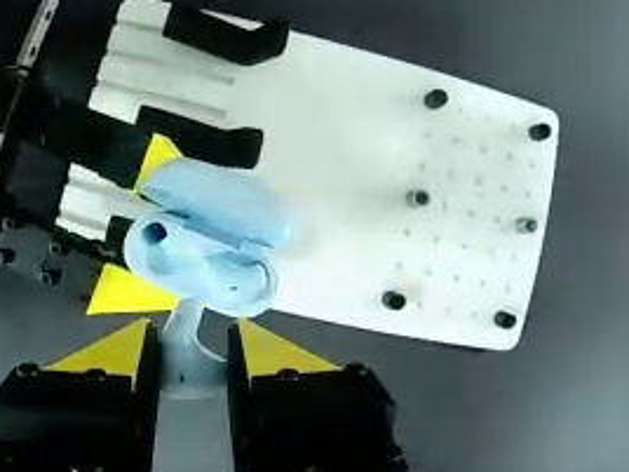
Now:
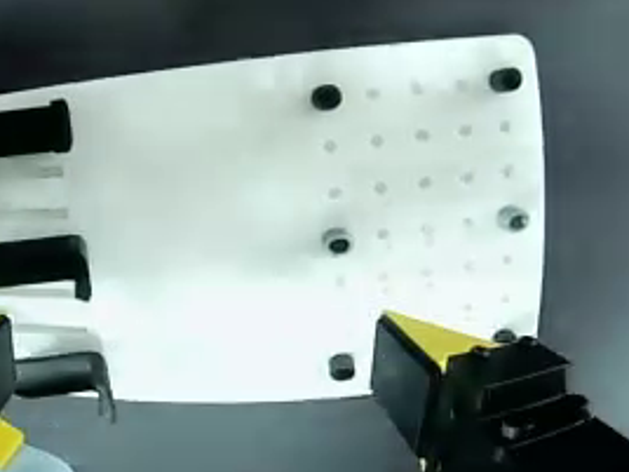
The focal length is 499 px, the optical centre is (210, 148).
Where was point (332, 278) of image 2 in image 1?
[403, 226]
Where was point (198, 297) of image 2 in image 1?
[304, 211]
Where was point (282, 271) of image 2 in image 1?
[372, 210]
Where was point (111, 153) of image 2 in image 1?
[284, 80]
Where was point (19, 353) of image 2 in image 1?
hidden
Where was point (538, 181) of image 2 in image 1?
[544, 209]
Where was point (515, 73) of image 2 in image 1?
[546, 129]
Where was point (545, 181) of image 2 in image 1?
[548, 212]
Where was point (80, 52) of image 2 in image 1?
[272, 7]
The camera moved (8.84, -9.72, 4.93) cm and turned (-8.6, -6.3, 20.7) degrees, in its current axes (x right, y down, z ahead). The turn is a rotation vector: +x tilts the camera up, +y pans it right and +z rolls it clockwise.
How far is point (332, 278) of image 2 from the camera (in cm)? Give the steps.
Match in image 1: (403, 226)
Lens distortion: too large to triangulate
Depth by eye ≈ 20.6 cm
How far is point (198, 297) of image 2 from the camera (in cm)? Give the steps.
Match in image 1: (304, 211)
Lens distortion: small
With the camera's turn undone = (304, 211) rotated by (8.6, 6.3, -20.7) degrees = (364, 90)
Disparity in y = 90 - 297 = -207 px
Pixels from centre = 90 - 148 = -58 px
Depth = (focal length · move down - pixels from centre · move ahead) / disparity = (499 · (-9.72) - (-58) · 4.93) / (-207) = (-4850.28 - (-285.94)) / (-207) = -4564.34 / (-207) = 22.0 cm
